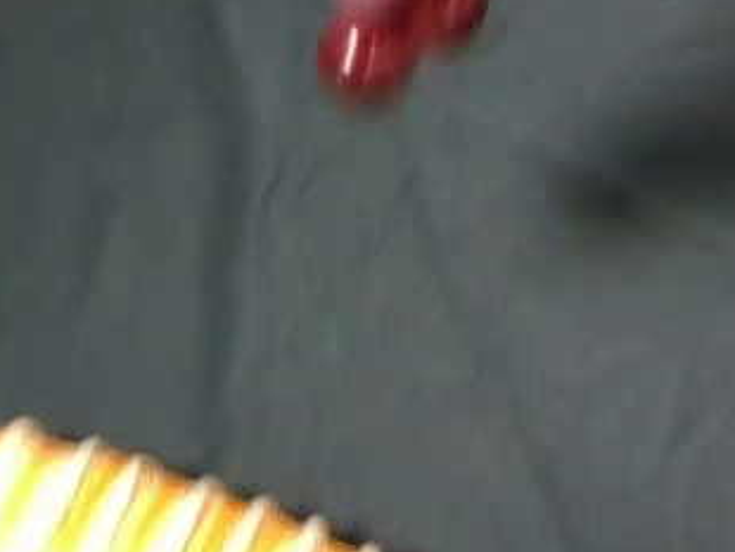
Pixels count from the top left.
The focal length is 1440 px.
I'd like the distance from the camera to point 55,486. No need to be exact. 38 cm
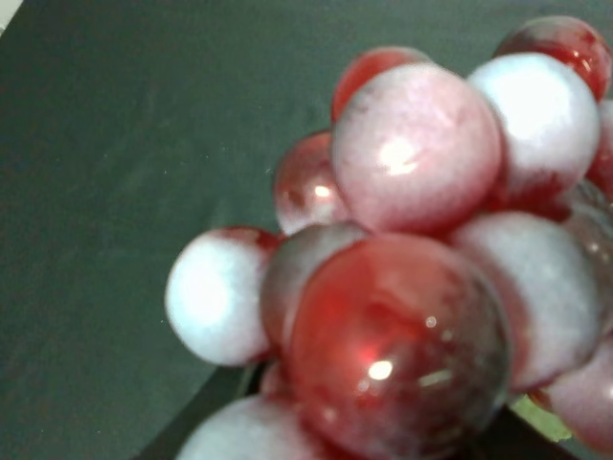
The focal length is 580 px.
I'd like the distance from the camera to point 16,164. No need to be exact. 46 cm
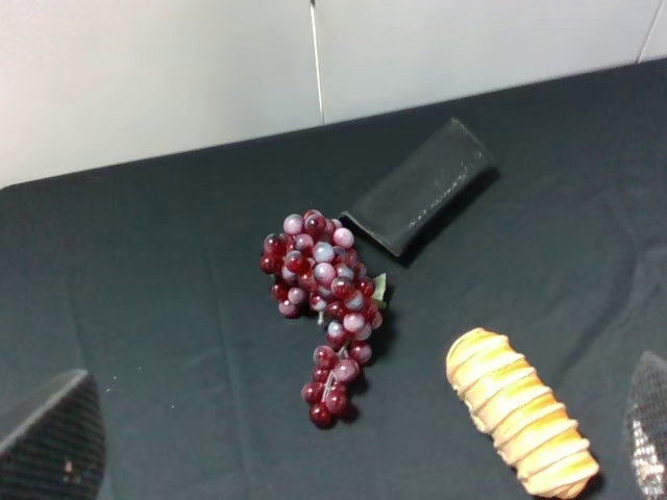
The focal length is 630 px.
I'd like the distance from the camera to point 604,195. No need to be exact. 67 cm
